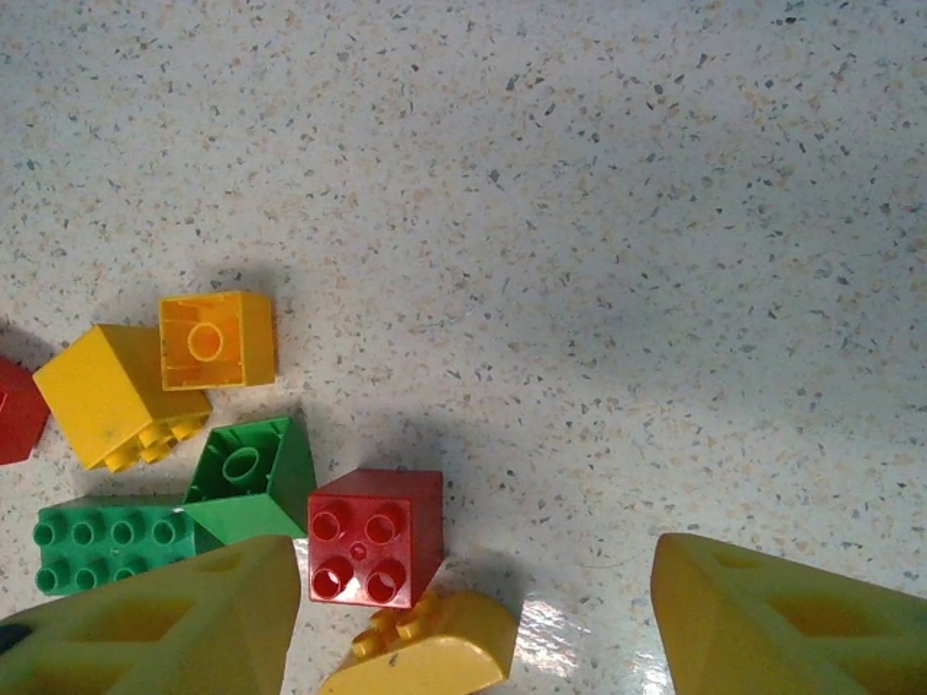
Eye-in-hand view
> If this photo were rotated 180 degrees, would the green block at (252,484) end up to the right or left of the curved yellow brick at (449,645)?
right
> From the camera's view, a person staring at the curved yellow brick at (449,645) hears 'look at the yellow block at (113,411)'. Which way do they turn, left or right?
left
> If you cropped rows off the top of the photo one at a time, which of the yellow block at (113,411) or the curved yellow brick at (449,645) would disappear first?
the yellow block
